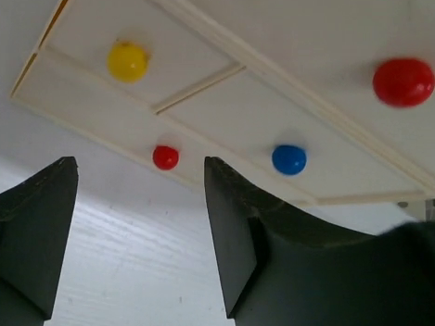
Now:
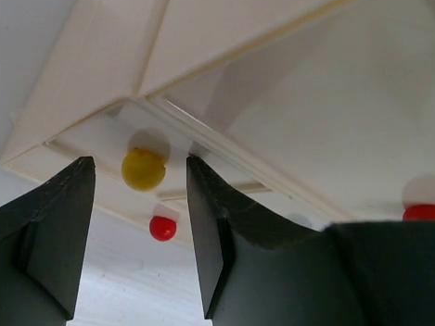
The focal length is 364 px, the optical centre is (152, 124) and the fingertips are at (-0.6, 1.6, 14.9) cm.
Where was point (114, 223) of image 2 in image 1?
[119, 160]
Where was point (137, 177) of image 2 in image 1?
[121, 71]
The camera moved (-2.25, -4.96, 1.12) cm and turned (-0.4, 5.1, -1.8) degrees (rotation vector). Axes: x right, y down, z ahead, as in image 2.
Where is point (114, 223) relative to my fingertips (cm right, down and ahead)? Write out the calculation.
Same point in image 1: (119, 160)
Lens distortion: small
With the camera's turn undone = (119, 160) rotated by (0.4, -5.1, 1.8) degrees = (85, 156)
Shift in y = 156 − 223 = -67 px
Pixels from centre = 156 − 124 = 32 px
Depth = (focal length × move down − pixels from centre × move ahead) ÷ shift = (364 × (-4.96) − 32 × 1.12) ÷ (-67) = (-1805.44 − 35.84) ÷ (-67) = -1841.28 ÷ (-67) = 27.5 cm
Right of the camera = (x − centre x) × depth ÷ focal length = (114 − 152) × 27.5 ÷ 364 = -2.9 cm
Down from the camera = (y − centre y) × depth ÷ focal length = (223 − 124) × 27.5 ÷ 364 = 7.5 cm
From the fingertips = (right, down, depth) − fingertips = (-2.9, 7.5, 27.5) − (-0.6, 1.6, 14.9) = (-2.3, 5.9, 12.6) cm
Would the fingertips close on that exact spot? no
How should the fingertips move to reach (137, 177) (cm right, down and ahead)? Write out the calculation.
Same point in image 1: (121, 71)
Lens distortion: small
With the camera's turn undone = (121, 71) rotated by (0.4, -5.1, 1.8) degrees = (90, 66)
Shift in y = 66 − 177 = -111 px
Pixels from centre = 66 − 124 = -58 px
Depth = (focal length × move down − pixels from centre × move ahead) ÷ shift = (364 × (-4.96) − (-58) × 1.12) ÷ (-111) = (-1805.44 − (-64.96)) ÷ (-111) = -1740.48 ÷ (-111) = 15.7 cm
Right of the camera = (x − centre x) × depth ÷ focal length = (137 − 152) × 15.7 ÷ 364 = -0.6 cm
Down from the camera = (y − centre y) × depth ÷ focal length = (177 − 124) × 15.7 ÷ 364 = 2.3 cm
From the fingertips = (right, down, depth) − fingertips = (-0.6, 2.3, 15.7) − (-0.6, 1.6, 14.9) = (0.0, 0.7, 0.8) cm
Would the fingertips close on that exact spot? maybe
